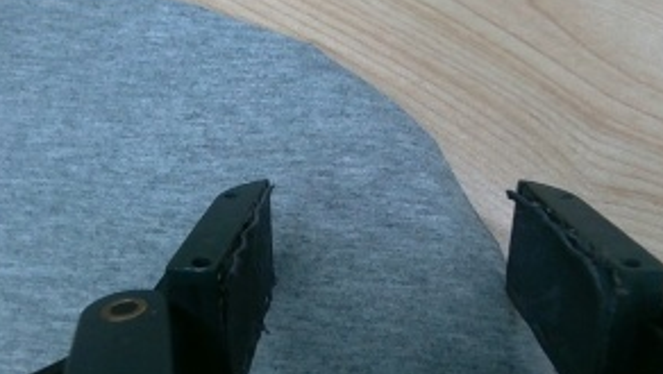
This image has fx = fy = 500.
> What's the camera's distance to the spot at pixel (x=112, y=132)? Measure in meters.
Roughly 0.124 meters from the viewpoint.
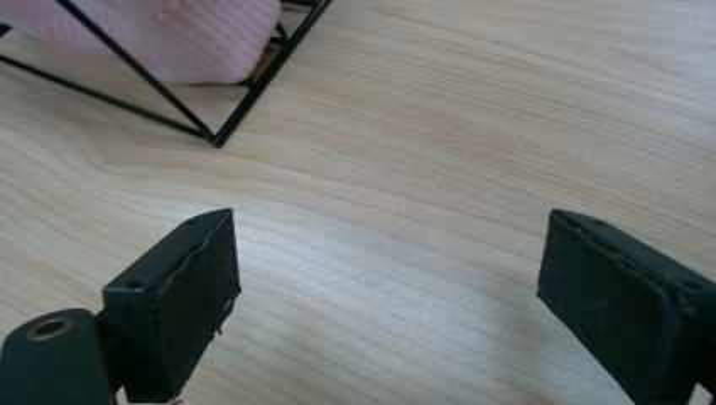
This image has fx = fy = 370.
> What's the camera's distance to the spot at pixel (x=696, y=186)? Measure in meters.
Roughly 0.127 meters from the viewpoint.
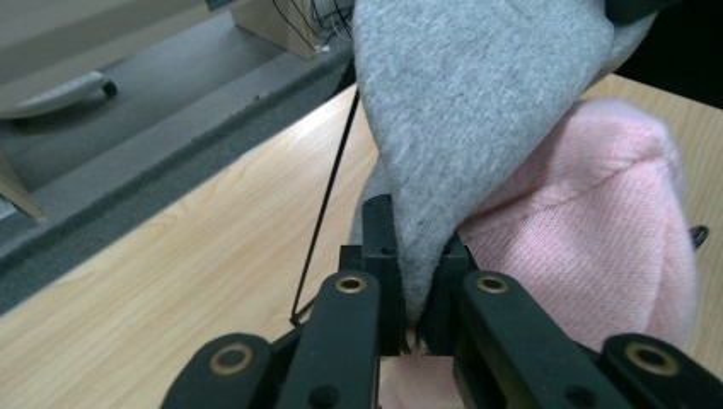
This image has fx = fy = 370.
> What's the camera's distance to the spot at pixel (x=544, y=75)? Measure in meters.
Roughly 0.097 meters from the viewpoint.
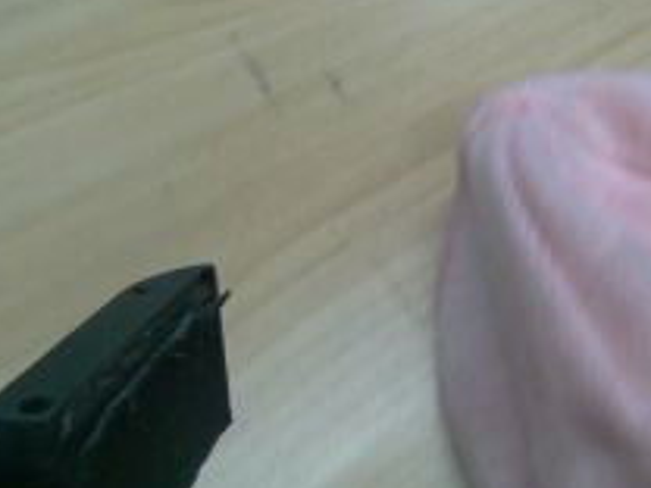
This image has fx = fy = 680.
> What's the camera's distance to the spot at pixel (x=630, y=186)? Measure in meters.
Roughly 0.203 meters from the viewpoint.
